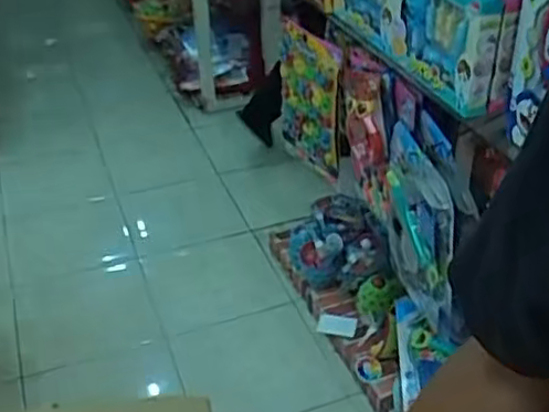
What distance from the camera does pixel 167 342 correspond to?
2.07 meters

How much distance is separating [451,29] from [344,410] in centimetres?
101.9

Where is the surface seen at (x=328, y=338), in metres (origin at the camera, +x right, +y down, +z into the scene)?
(0.148, 0.362, 1.960)

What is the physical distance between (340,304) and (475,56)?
1026mm

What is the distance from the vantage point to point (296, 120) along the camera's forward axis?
73.98 inches

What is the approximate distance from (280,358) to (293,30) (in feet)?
2.81

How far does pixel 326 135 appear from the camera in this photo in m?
1.78

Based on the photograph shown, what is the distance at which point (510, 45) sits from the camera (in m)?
1.11

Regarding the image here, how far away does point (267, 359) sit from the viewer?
1.93 m

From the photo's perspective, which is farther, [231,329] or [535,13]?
[231,329]

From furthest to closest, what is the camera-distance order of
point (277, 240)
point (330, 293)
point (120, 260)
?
point (120, 260) → point (277, 240) → point (330, 293)

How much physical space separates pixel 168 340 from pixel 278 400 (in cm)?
41.2

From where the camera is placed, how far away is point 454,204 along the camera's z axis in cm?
127.5

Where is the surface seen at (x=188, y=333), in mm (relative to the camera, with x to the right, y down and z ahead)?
(-247, 365, 2073)

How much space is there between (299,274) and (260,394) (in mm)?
416

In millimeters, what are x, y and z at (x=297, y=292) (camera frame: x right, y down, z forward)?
(68, 252, 2099)

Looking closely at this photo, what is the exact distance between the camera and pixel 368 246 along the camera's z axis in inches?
78.12

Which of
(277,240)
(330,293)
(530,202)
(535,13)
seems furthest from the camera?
(277,240)

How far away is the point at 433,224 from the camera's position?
4.347 ft

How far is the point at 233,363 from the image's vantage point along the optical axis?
1.94 m

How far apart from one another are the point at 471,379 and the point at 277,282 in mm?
1630

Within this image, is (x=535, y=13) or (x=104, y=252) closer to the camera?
(x=535, y=13)

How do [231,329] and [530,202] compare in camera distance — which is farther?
[231,329]
